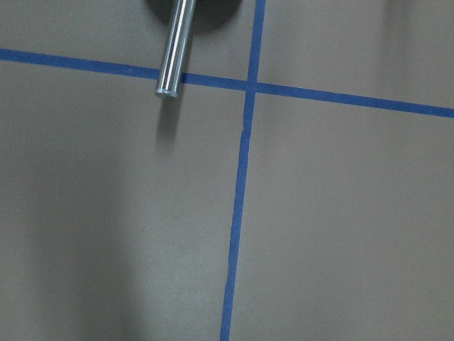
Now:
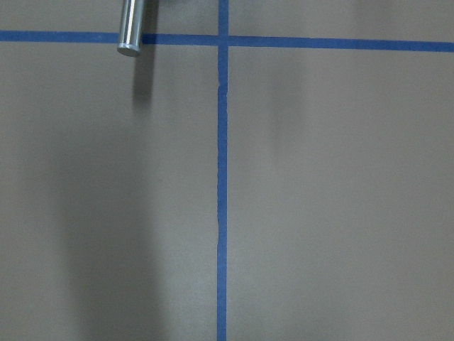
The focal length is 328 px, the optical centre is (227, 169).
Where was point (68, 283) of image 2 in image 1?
[71, 314]
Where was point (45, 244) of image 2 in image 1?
[50, 273]
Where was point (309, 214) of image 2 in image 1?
[316, 260]
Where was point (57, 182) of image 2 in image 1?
[70, 212]
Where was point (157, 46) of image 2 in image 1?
[187, 85]
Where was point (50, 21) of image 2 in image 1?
[80, 48]
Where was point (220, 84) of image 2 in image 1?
[244, 128]
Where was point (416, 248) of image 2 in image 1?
[410, 298]
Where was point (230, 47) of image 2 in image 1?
[257, 94]
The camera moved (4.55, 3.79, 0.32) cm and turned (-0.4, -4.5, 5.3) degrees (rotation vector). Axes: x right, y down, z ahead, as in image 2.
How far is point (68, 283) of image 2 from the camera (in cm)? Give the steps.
Match in image 1: (71, 314)
Lens distortion: small
Without the rotation = (71, 314) rotated by (0.4, 4.5, -5.3) degrees = (115, 319)
Shift in x = 115 − 68 = 47 px
Pixels from centre = 115 − 227 = -112 px
Depth = (focal length × move right − pixels from centre × move ahead) / shift = (328 × 4.55 − (-112) × 0.32) / 47 = (1492.4 − (-35.84)) / 47 = 1528.24 / 47 = 32.5 cm
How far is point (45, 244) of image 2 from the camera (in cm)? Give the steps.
Match in image 1: (50, 273)
Lens distortion: small
Without the rotation = (50, 273) rotated by (0.4, 4.5, -5.3) degrees = (92, 281)
Shift in x = 92 − 45 = 47 px
Pixels from centre = 92 − 227 = -135 px
Depth = (focal length × move right − pixels from centre × move ahead) / shift = (328 × 4.55 − (-135) × 0.32) / 47 = (1492.4 − (-43.2)) / 47 = 1535.6 / 47 = 32.7 cm
